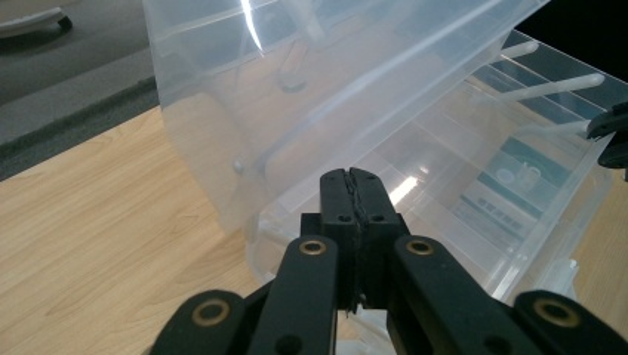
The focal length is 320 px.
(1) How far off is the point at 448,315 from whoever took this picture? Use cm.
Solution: Somewhere near 5.3 centimeters.
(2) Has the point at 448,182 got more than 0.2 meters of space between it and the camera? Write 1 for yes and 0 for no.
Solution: 1
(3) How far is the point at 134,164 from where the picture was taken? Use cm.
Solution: 39.4 centimeters from the camera.
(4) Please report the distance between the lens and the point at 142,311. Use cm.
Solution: It's roughly 29.9 centimeters from the lens.
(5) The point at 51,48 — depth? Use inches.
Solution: The point at 51,48 sits about 50.0 inches away.
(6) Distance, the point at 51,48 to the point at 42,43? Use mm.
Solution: That's roughly 49 millimeters.
